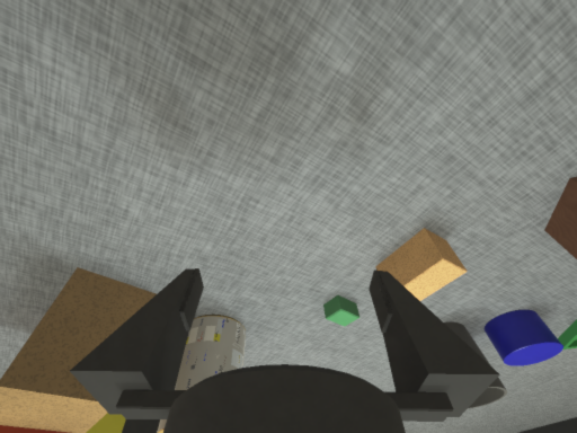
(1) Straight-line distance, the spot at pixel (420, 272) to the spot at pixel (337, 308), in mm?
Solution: 102mm
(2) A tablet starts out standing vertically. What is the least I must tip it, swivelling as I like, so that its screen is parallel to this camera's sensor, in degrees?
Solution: 50°
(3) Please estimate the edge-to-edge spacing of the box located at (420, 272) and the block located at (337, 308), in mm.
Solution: 56mm
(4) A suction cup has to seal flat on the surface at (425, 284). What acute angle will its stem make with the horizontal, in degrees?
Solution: 90°
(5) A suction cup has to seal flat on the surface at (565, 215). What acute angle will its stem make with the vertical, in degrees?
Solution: 90°
